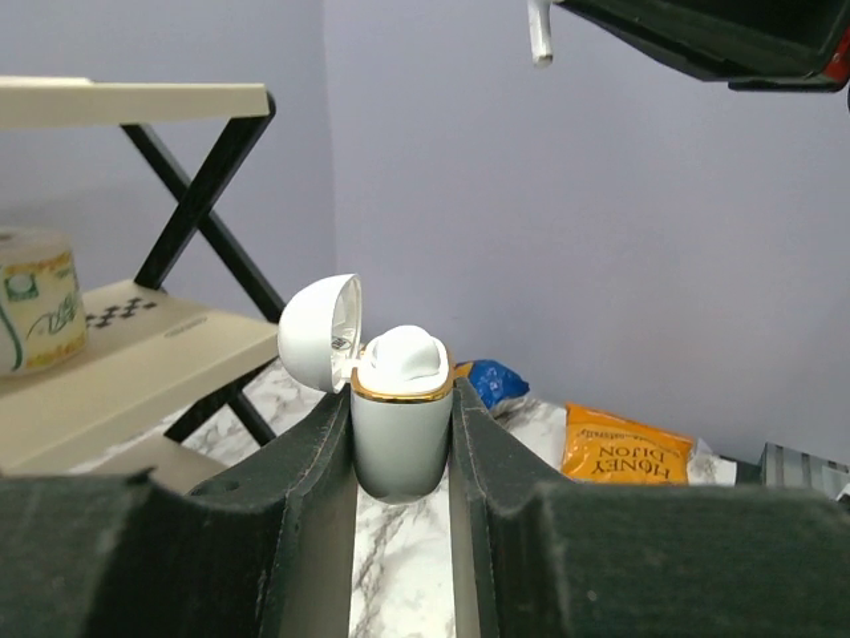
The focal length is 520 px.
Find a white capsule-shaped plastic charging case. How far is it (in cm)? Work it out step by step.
Position in the image: (400, 378)
Endpoints: (316, 282), (442, 476)
Size in pixels = sqrt((442 - 316)^2 + (476 - 282)^2) = 231 px
Actual size ≈ 5.2 cm
Depth = focal length * actual size / size in pixels = 520 * 5.2 / 231 = 11.7 cm
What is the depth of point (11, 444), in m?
0.317
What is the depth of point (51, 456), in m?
0.313
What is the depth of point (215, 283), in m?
0.776
